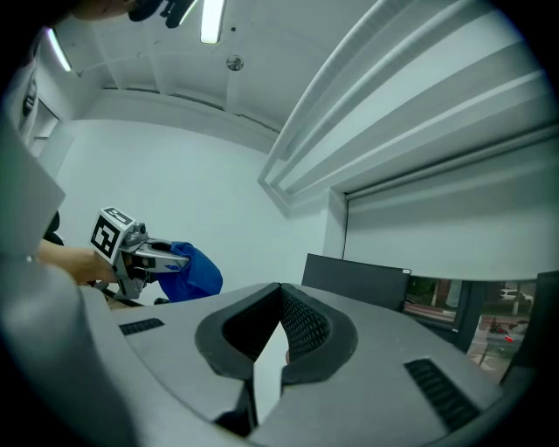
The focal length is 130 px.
Q: How far away does the cloth located at (194, 272) sit from the point where this was shot? (Unit: cm)
A: 19.1 centimetres.
Q: How much farther off is the point at (195, 187) than the point at (336, 135)? (Unit: cm)
A: 43.0 centimetres.
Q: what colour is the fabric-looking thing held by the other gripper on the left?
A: Bright blue
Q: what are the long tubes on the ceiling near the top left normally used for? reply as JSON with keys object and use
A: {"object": "ceiling tube light", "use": "lighting the room"}
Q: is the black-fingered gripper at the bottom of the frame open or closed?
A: It's open, with a gap between its two fingers.
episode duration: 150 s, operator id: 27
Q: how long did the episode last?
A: The episode lasted 150 s.
